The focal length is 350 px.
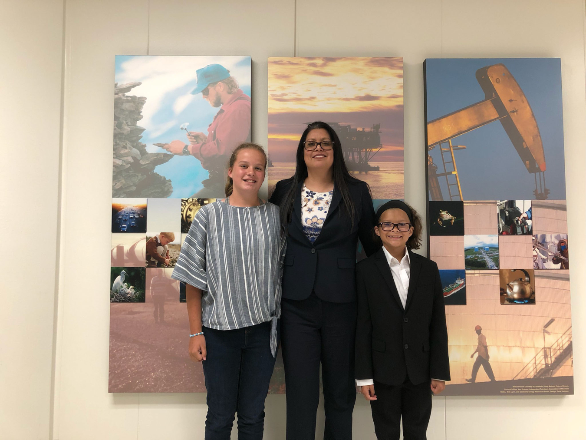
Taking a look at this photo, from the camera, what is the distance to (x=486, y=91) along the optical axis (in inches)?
87.9

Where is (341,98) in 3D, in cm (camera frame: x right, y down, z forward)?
(31, -77, 221)

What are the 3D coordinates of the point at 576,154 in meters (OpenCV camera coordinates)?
(1.84, -0.42, 2.26)

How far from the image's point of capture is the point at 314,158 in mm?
1844

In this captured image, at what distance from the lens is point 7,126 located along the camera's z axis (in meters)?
2.13

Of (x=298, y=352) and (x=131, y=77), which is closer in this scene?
(x=298, y=352)

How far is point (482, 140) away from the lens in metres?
2.22

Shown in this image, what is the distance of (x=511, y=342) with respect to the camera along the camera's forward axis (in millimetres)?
2162

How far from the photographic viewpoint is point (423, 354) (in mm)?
1659

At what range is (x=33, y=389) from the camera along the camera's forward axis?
6.96 ft

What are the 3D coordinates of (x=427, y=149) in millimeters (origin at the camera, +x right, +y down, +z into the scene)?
(852, -446, 2215)

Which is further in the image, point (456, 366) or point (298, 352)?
point (456, 366)

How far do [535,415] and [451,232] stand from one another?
4.14 ft

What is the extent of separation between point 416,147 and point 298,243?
1.09m

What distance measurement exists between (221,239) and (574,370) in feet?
7.75

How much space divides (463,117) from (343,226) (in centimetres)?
117

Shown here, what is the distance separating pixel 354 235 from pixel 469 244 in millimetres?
864

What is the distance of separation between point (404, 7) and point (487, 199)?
4.46ft

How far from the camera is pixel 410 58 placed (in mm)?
2283

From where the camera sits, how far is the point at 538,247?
7.21ft
